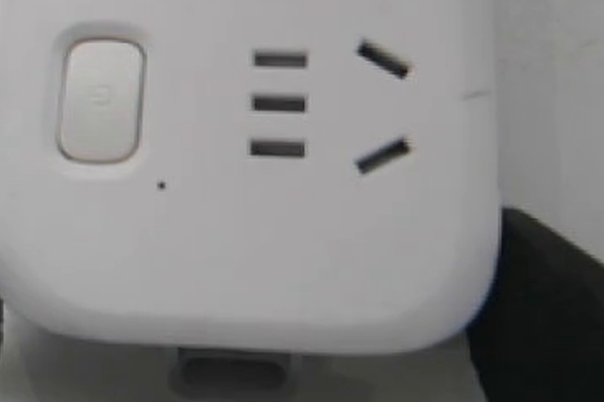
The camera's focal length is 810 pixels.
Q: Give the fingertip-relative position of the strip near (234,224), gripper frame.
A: Left: 0.0 inches / up: 0.9 inches / back: 0.7 inches
